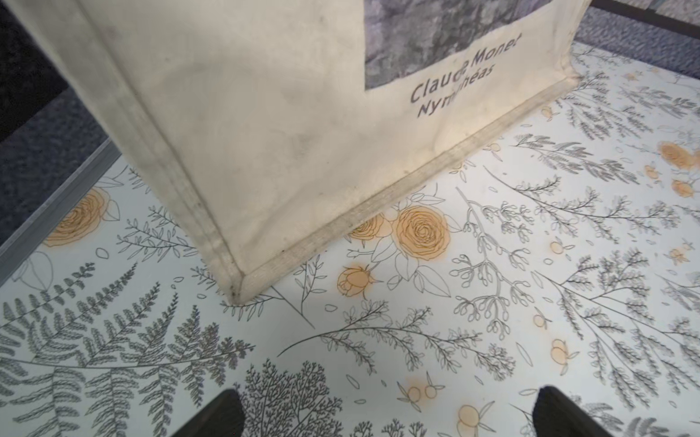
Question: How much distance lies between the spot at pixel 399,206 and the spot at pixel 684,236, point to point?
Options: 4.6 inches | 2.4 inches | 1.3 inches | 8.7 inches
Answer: 8.7 inches

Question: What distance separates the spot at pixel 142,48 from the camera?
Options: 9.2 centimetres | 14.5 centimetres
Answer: 9.2 centimetres

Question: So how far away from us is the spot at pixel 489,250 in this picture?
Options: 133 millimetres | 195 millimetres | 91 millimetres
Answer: 195 millimetres

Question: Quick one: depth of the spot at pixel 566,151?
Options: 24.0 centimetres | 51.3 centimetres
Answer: 24.0 centimetres

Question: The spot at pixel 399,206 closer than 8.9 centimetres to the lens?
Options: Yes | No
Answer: No

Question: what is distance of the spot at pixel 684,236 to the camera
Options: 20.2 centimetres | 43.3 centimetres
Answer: 20.2 centimetres

